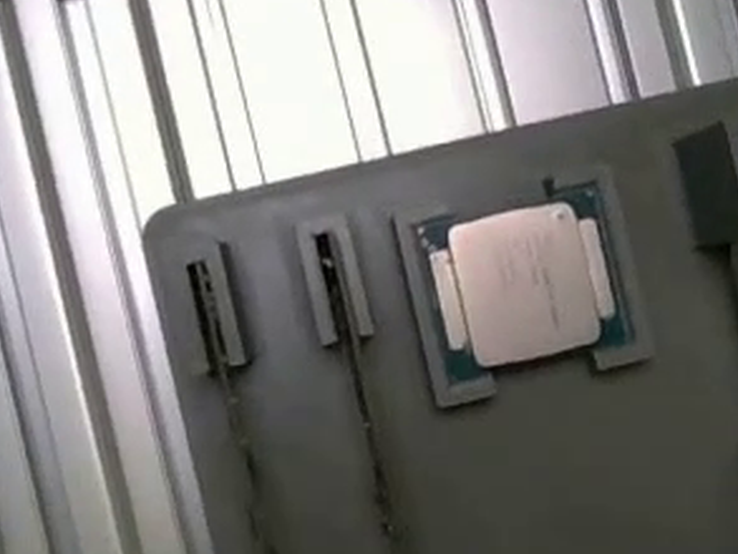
How far into the scene is the point at (570, 396), counting from the camera? Measure in centimeters. A rough figure will do. Answer in a sentence.

I'd say 30 centimetres.

How far into the scene is the point at (719, 182), counting from the camera? Measure in centimeters. A rough figure will do. Answer in a sentence.

I'd say 27 centimetres.

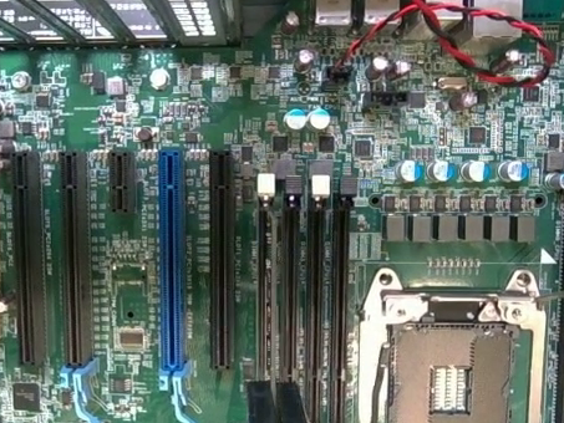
How far into the scene is the point at (387, 35), counting from the camera? Measure in centimeters. A rough figure will do. Answer in a sentence.

I'd say 20 centimetres.

How far into the scene is the point at (412, 122), counting from the camera? Measure in centimeters. A rough figure will do. Answer in a sentence.

I'd say 21 centimetres.

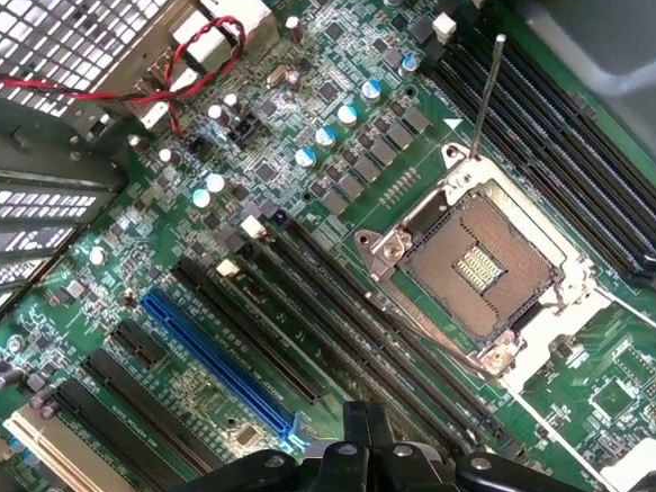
How far into the scene is the point at (491, 392), counting from the camera? Measure in centimeters. A rough figure will do. Answer in a sentence.

I'd say 21 centimetres.

How far into the scene is the point at (249, 83), counting from the camera? Measure in centimeters. A rough figure will do. Answer in a sentence.

I'd say 20 centimetres.

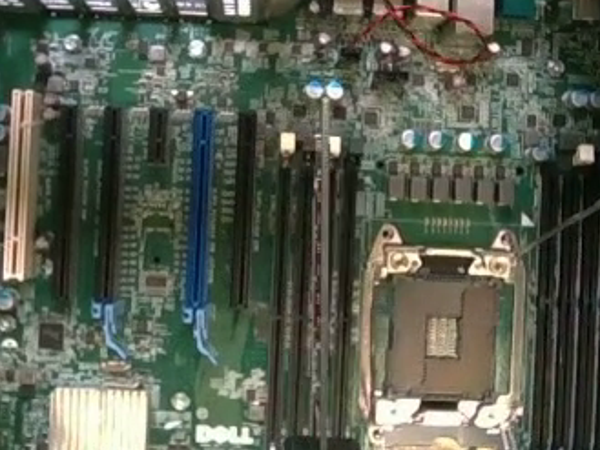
How far into the scene is the point at (434, 81), counting from the camera? Measure in centimeters. A rough figure will do. Answer in a sentence.

I'd say 34 centimetres.

How far into the scene is the point at (586, 44), counting from the camera? Measure in centimeters. A rough figure will do. Answer in a sentence.

I'd say 35 centimetres.

